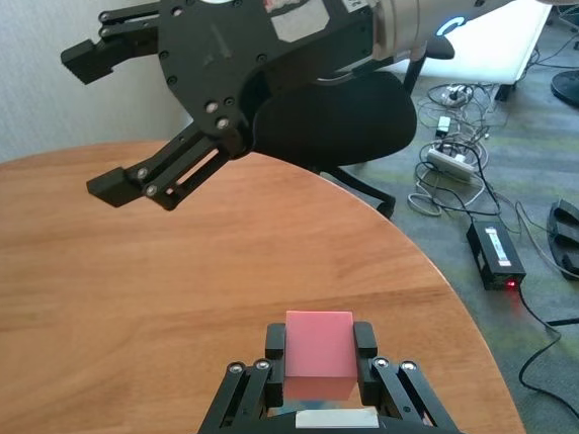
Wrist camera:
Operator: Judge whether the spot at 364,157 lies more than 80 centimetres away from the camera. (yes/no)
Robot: yes
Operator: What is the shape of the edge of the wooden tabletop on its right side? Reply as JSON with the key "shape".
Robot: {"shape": "curved"}
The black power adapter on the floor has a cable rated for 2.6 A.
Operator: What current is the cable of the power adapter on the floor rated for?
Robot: 2.6 A
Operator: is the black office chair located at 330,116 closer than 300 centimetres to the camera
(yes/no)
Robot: yes
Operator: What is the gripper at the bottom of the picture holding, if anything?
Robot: It is holding a pink block between its two fingers.
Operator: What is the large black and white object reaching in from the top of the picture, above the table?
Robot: It is another robot arm with a two-fingered black gripper.
